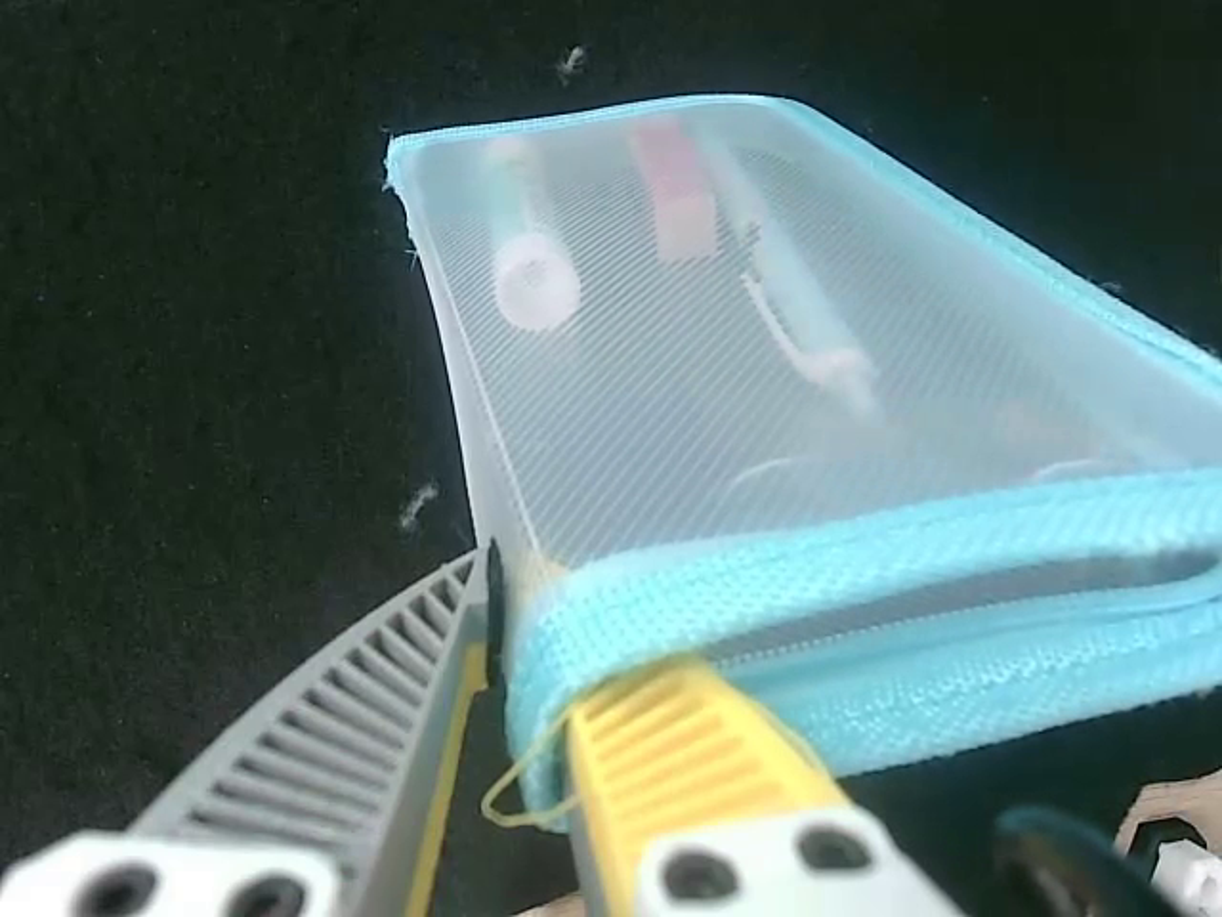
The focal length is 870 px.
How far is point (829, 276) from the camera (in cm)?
22.5
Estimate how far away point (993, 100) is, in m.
0.288
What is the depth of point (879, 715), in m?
0.120
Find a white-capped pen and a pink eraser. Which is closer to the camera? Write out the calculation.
White-capped pen: pixel (531, 268), depth ≈ 23.1 cm
Pink eraser: pixel (674, 190), depth ≈ 25.7 cm
Comparison: 23.1 < 25.7
Closer: white-capped pen
